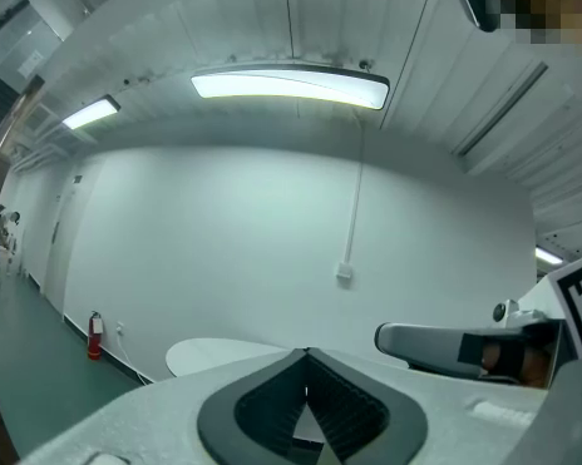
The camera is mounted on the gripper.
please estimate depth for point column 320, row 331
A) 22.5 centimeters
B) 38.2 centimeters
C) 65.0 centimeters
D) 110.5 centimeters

D) 110.5 centimeters

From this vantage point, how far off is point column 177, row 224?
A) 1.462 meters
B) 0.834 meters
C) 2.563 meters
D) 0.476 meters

A) 1.462 meters

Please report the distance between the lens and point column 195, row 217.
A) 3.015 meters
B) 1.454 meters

B) 1.454 meters

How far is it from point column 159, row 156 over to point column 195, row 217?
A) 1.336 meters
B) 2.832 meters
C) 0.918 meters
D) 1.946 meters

C) 0.918 meters

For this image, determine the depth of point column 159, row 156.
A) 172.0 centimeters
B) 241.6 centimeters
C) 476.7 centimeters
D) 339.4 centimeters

A) 172.0 centimeters

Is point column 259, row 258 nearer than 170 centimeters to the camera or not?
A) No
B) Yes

B) Yes

